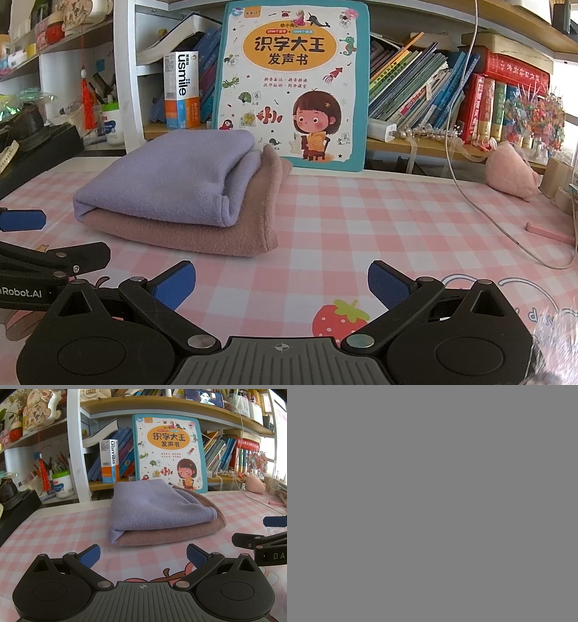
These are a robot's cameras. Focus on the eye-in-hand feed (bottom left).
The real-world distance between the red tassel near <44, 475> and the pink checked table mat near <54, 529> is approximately twenty-four centimetres.
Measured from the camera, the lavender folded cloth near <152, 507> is twenty-one centimetres away.
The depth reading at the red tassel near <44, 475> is thirty-seven centimetres.
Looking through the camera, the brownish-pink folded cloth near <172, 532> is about twenty centimetres away.
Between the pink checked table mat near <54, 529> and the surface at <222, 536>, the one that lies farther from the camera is the pink checked table mat near <54, 529>.
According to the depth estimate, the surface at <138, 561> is eighteen centimetres from the camera.
